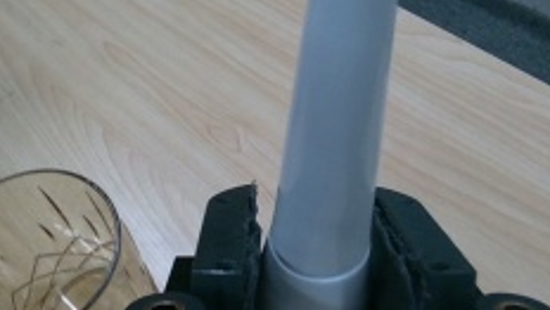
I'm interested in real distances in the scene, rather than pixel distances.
A straight line from the point at (295, 256) to the point at (250, 93) would be 30.1 centimetres long.
A straight line from the point at (129, 261) to the point at (425, 74) would be 26.5 centimetres long.
A straight line from the point at (280, 95) to the point at (216, 221) would be 29.2 centimetres long.
The picture puts the point at (216, 221) at a depth of 9.1 centimetres.
The z-distance from the camera to the point at (295, 256) is 8.5 centimetres.
Relative to the camera, the point at (250, 93) sits at a depth of 37.9 centimetres.
From the lens, the point at (79, 98) is about 38.2 centimetres away.
The point at (425, 74) is at a depth of 38.5 centimetres.
